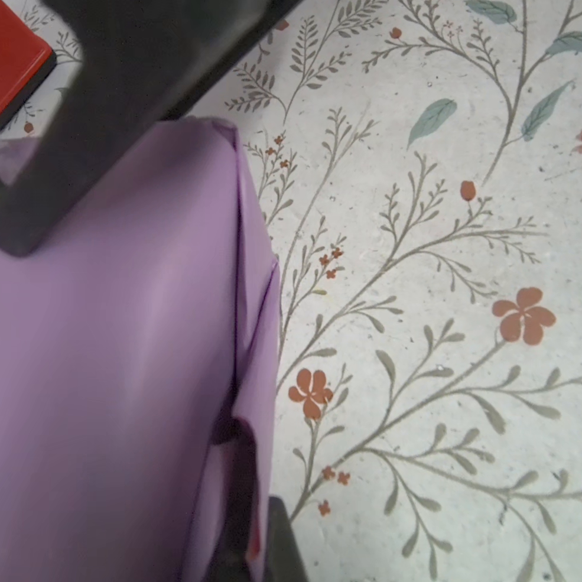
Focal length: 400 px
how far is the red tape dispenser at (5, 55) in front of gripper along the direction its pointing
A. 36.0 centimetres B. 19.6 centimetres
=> B
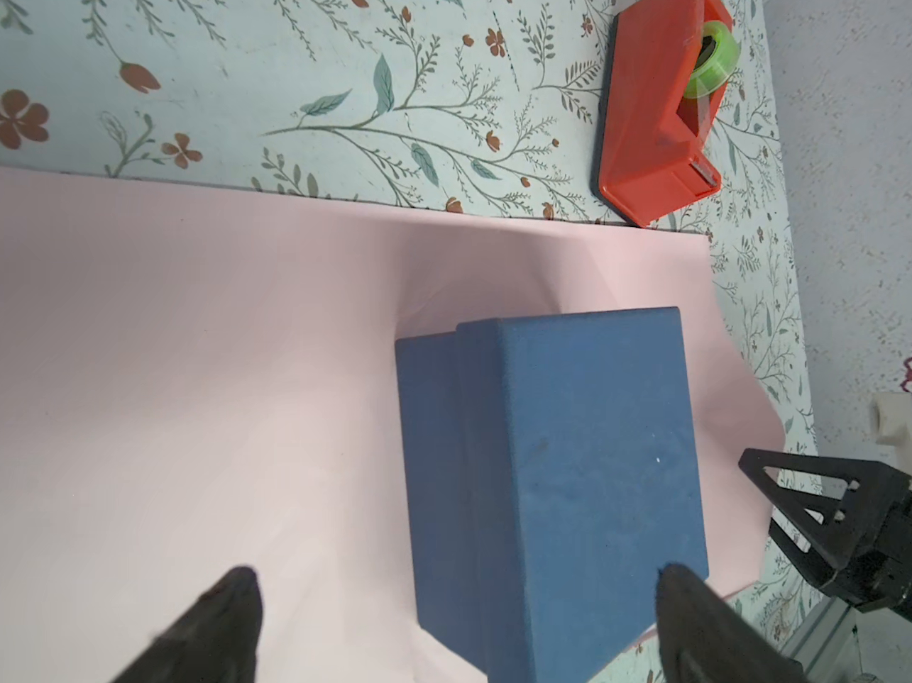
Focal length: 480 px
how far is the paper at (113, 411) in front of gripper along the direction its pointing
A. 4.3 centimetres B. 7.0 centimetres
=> B
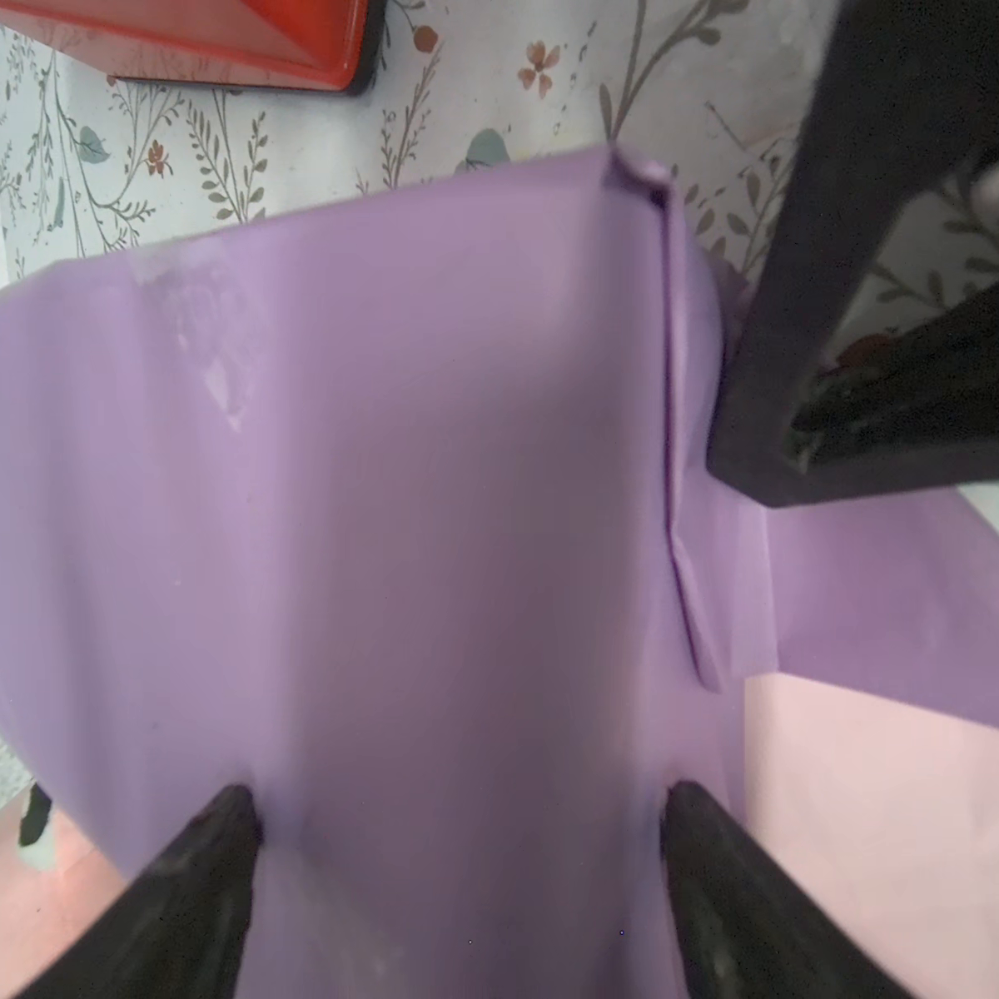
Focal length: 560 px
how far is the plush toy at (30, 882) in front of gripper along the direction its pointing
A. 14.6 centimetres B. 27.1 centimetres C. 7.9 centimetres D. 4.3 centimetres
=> C
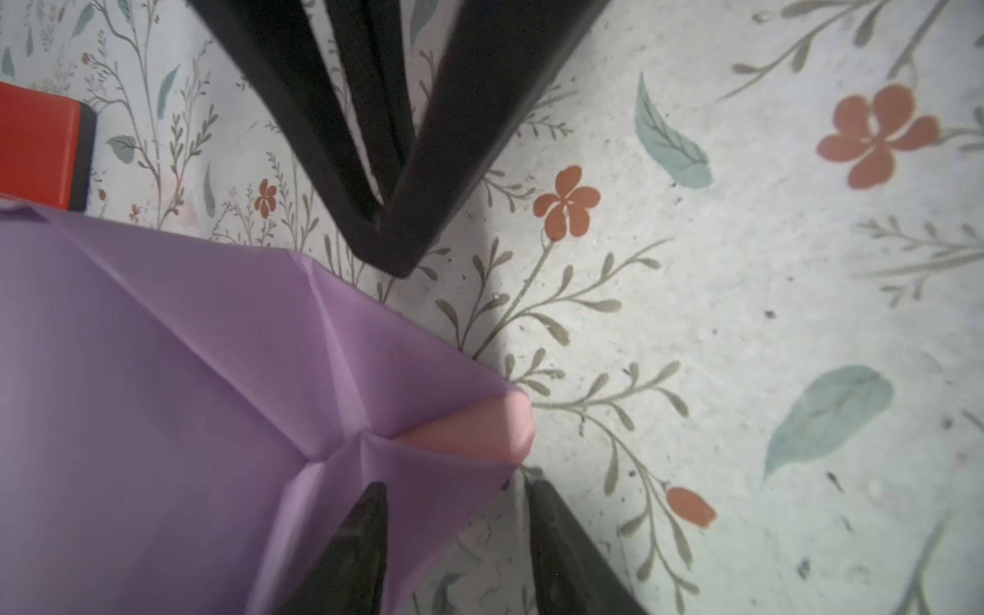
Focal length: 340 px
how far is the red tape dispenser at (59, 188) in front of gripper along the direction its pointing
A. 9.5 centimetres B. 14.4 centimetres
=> B
